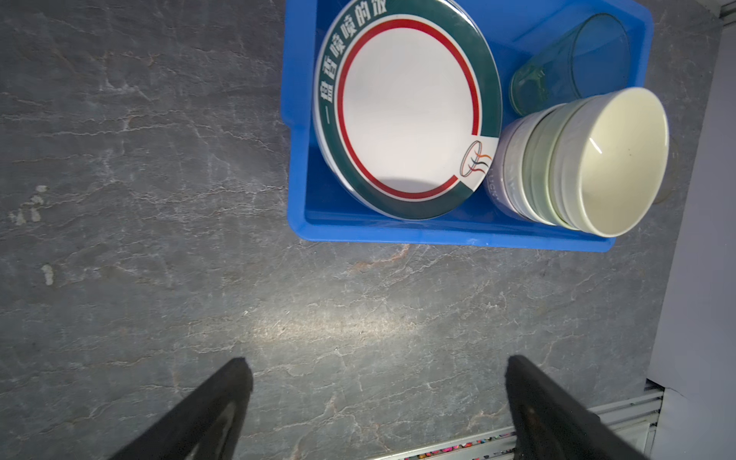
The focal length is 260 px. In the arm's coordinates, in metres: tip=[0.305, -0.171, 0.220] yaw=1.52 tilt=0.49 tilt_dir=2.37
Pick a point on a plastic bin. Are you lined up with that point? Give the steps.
Plastic bin: at (519, 26)
Where the gripper would land: (307, 256)
Offset right in the image ≈ 0.238 m
Offset up in the image ≈ 0.241 m
Image right, in the arm's axes = (cos(yaw), sin(yaw)) = (cos(1.52), sin(1.52)) = (0.051, 0.999)
Image up, in the arm's axes = (-sin(yaw), cos(yaw)) = (-0.999, 0.051)
Move = offset right × image right + offset up × image up = 0.238 × (0.051, 0.999) + 0.241 × (-0.999, 0.051) = (-0.229, 0.250) m
New position = tip + move = (0.305, -0.171) + (-0.229, 0.250) = (0.076, 0.079) m
Length of the move = √((-0.229)² + 0.250²) = 0.339 m
Lined up (within 0.02 m)? 0.339 ≥ 0.02, so no
